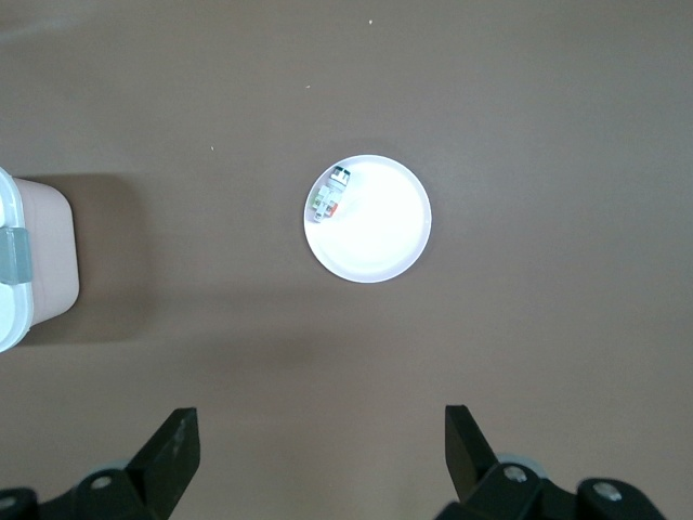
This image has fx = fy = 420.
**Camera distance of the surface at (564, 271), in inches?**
The depth is 24.6 in.

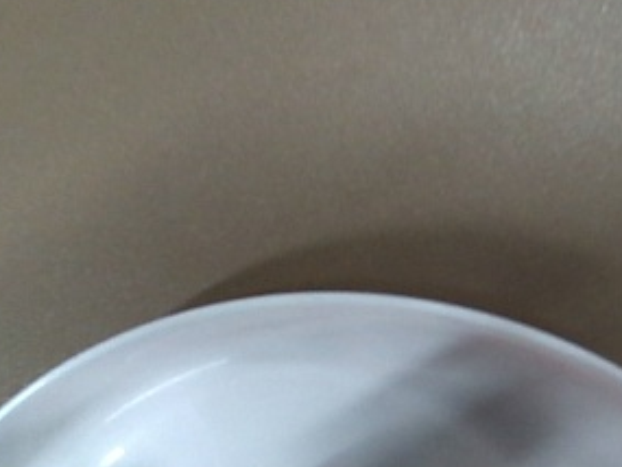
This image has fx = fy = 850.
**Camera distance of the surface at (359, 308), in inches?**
The depth is 5.4 in.

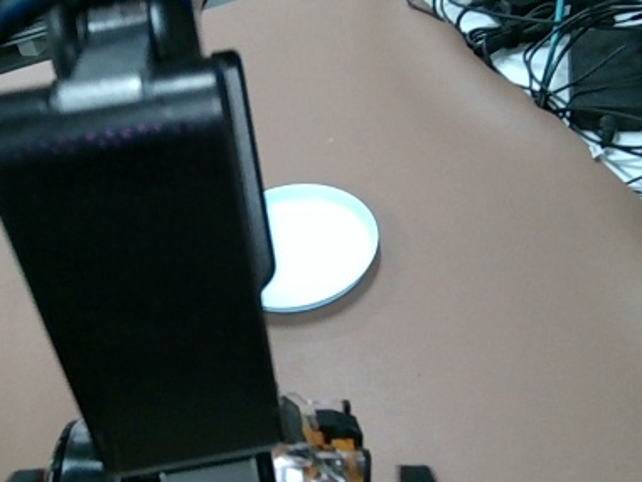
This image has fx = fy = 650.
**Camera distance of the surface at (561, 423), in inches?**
The depth is 21.8 in.

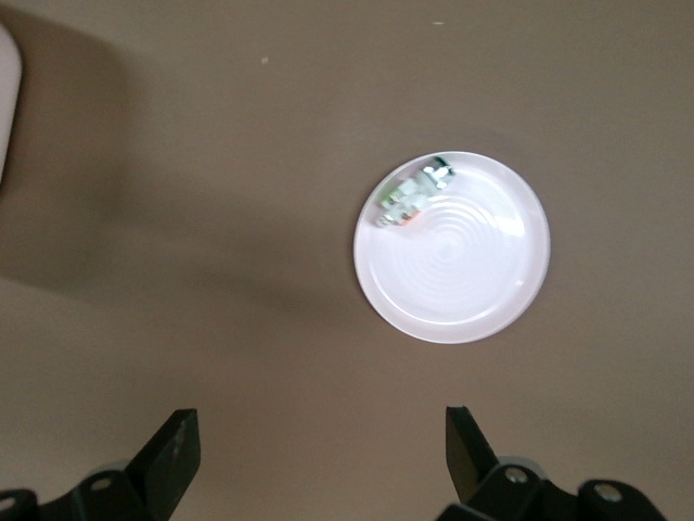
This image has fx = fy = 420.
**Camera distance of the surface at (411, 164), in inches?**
The depth is 15.5 in.

